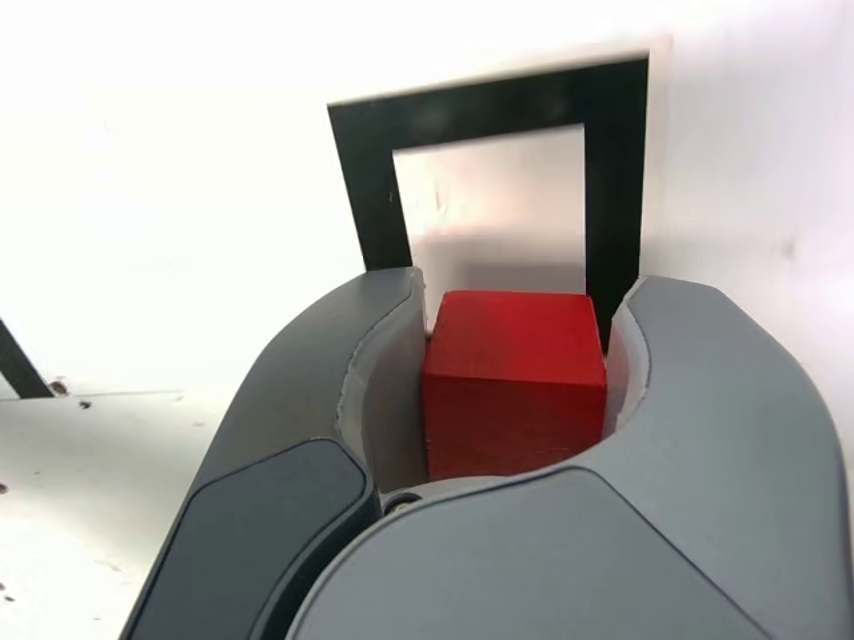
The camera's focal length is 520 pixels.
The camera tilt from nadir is 32 degrees.
